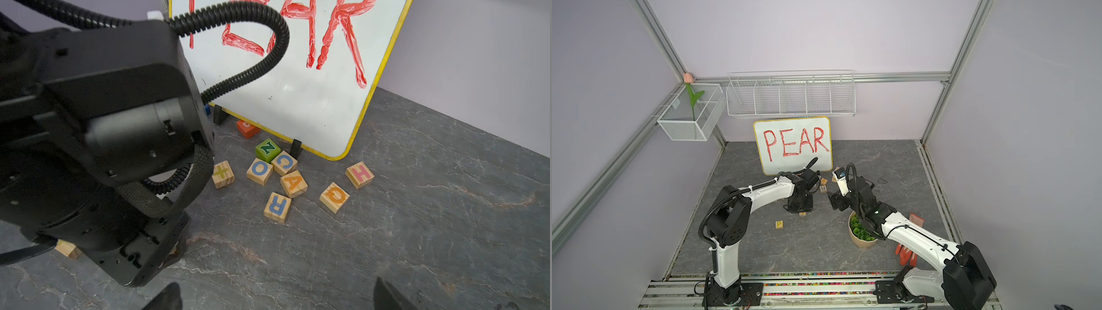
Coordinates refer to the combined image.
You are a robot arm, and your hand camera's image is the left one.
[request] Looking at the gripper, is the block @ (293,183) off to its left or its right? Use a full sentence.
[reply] Compared with the jaws, the block @ (293,183) is off to the right.
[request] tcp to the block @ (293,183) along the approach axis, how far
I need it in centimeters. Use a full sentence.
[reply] The axial distance from the jaws to the block @ (293,183) is 22.0 cm.
